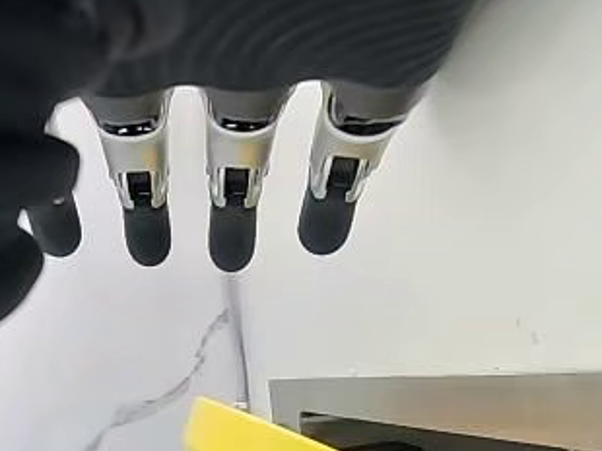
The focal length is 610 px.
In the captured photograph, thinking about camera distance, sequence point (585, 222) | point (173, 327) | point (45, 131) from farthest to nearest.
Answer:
point (173, 327) → point (585, 222) → point (45, 131)

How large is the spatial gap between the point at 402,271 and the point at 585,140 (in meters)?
0.111

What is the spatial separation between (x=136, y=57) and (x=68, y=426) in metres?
0.463

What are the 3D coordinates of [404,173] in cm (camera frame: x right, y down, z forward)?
(4.4, -2.1, 28.9)

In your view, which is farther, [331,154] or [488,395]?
[488,395]

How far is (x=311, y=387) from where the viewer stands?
1.344ft

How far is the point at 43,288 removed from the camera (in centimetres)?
48.4

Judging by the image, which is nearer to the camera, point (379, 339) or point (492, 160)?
point (492, 160)

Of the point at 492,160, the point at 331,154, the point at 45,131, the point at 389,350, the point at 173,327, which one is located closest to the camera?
the point at 45,131

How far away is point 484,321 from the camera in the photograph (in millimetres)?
238

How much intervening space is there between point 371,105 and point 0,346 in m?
0.448

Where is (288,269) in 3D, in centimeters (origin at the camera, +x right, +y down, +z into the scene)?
(-0.9, 3.2, 44.7)

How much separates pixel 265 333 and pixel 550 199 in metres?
0.334

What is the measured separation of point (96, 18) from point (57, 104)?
1.0cm

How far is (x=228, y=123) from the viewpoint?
0.134 meters

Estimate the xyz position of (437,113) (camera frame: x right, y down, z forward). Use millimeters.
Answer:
(51, -41, 264)

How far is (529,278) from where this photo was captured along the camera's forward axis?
216 mm

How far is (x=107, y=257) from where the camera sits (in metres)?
0.507

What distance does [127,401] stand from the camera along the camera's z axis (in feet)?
1.598

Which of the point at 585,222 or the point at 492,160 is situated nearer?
the point at 585,222

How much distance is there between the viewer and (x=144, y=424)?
1.600ft

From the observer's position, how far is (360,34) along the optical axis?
0.281 feet

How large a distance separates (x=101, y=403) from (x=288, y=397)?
16.0cm
